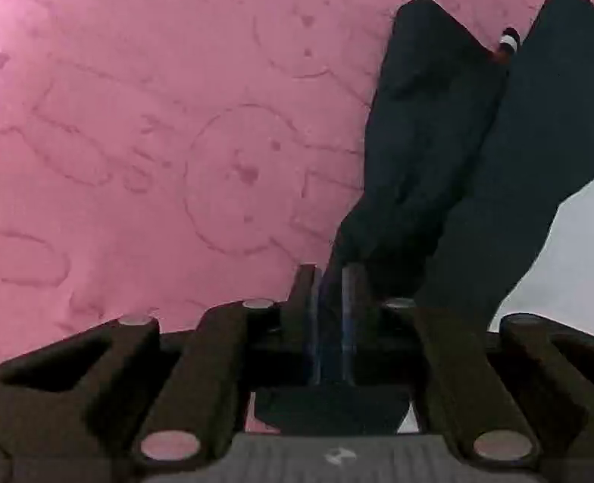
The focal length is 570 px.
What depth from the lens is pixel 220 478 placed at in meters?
0.060

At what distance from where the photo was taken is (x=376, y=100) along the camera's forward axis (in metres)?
0.322

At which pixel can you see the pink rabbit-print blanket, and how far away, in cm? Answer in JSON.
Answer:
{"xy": [53, 16], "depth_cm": 26.1}

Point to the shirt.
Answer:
[492,137]

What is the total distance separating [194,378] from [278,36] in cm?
27.1

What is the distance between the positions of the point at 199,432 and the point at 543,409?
0.048m

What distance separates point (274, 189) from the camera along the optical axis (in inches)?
11.63

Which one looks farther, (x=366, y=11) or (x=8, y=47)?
(x=366, y=11)

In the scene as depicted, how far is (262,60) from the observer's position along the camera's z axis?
307 millimetres

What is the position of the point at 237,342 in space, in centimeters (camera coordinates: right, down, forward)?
(-1.0, 1.7, 9.2)

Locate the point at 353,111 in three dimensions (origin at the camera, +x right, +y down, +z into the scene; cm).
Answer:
(3.3, -7.5, 32.2)

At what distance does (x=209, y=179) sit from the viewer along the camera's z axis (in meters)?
0.283

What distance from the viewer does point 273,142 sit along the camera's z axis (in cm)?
30.0

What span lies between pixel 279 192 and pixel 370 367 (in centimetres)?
20.3

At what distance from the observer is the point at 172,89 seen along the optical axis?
0.927 ft

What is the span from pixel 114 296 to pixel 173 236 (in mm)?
41

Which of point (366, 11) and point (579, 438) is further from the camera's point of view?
point (366, 11)

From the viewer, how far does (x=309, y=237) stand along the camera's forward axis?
29.5 centimetres

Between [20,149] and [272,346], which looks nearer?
[272,346]
